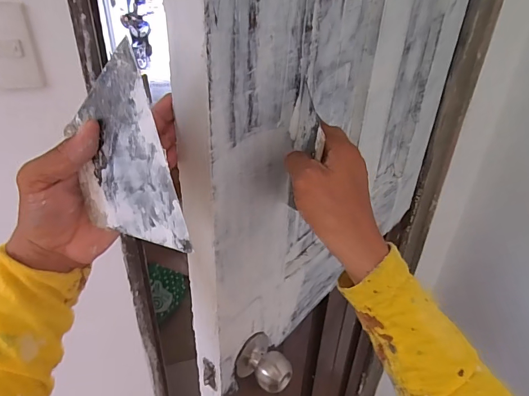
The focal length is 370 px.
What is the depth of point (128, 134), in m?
0.27
